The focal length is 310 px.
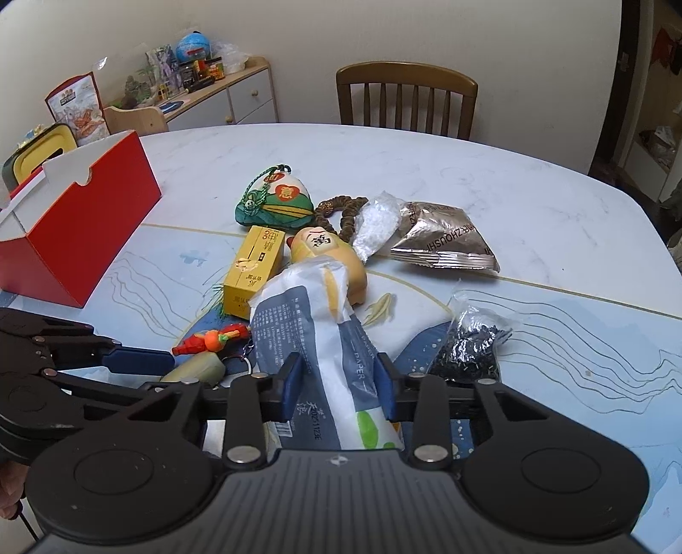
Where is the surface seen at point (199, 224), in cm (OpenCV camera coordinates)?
(-15.8, -6.8, 33.6)

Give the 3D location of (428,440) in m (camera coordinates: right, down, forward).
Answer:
(0.020, 0.034, 0.061)

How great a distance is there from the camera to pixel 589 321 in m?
0.216

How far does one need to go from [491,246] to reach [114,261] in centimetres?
41.2

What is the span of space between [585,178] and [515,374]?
397mm

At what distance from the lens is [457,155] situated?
40.7cm

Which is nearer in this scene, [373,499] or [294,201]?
[373,499]

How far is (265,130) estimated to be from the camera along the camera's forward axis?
0.510 metres

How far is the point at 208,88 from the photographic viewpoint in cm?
77.5

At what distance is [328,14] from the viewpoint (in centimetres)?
79.4

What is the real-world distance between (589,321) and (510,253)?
0.336 ft

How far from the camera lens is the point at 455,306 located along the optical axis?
0.240 meters

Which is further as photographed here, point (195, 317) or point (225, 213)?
point (225, 213)

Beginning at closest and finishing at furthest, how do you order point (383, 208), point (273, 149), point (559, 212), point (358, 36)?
point (383, 208) → point (559, 212) → point (273, 149) → point (358, 36)

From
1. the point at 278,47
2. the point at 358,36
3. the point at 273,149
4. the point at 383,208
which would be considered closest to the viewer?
the point at 383,208

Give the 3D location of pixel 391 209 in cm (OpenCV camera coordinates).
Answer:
(4.8, -6.6, 27.3)

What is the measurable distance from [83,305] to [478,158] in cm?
53.7

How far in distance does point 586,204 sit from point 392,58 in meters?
0.867

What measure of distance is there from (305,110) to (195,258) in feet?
3.411

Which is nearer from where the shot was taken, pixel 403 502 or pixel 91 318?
pixel 403 502

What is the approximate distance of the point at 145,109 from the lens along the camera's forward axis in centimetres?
58.1

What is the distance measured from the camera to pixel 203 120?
745 millimetres

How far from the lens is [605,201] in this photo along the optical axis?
33.5cm
